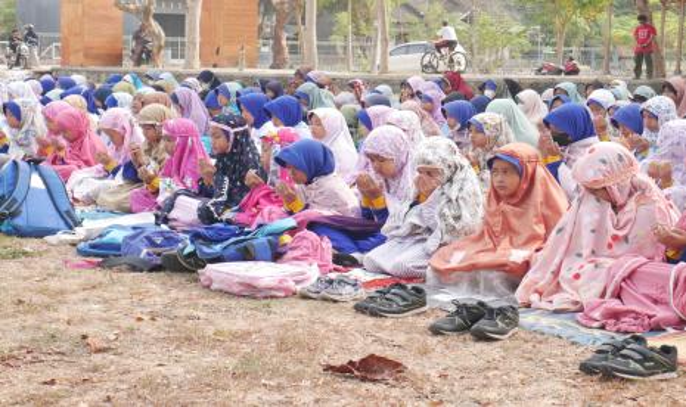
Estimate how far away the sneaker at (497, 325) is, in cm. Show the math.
Edges: (472, 325), (518, 324)
True span parallel to the image plane ≈ 20.7 cm
Span in the image = √((518 - 472)² + (325 - 324)²) = 46 px
Focal length ≈ 1120 px
Distance = focal length · true span / span in the image = 1120 · 20.7 / 46 = 504.0 cm
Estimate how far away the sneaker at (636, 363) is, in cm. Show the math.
Edges: (603, 363), (678, 363)
True span parallel to the image plane ≈ 29.0 cm
Span in the image = 678 - 603 = 75 px
Distance = focal length · true span / span in the image = 1120 · 29.0 / 75 = 433.1 cm
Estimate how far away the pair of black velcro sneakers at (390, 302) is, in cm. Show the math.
Edges: (354, 304), (427, 304)
True span parallel to the image plane ≈ 35.8 cm
Span in the image = 427 - 354 = 73 px
Distance = focal length · true span / span in the image = 1120 · 35.8 / 73 = 549.3 cm
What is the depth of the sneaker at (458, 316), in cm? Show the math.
Edges: (439, 334), (481, 301)
True span parallel to the image plane ≈ 24.6 cm
Span in the image = √((481 - 439)² + (334 - 301)²) = 53 px
Distance = focal length · true span / span in the image = 1120 · 24.6 / 53 = 519.8 cm
